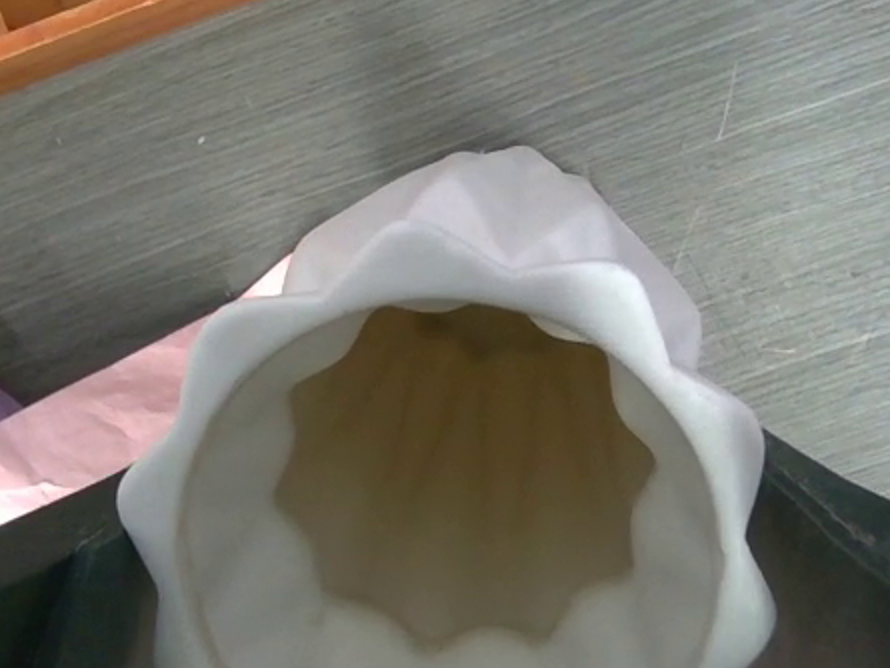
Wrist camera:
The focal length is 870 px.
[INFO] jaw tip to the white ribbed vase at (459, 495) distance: 1.2 cm
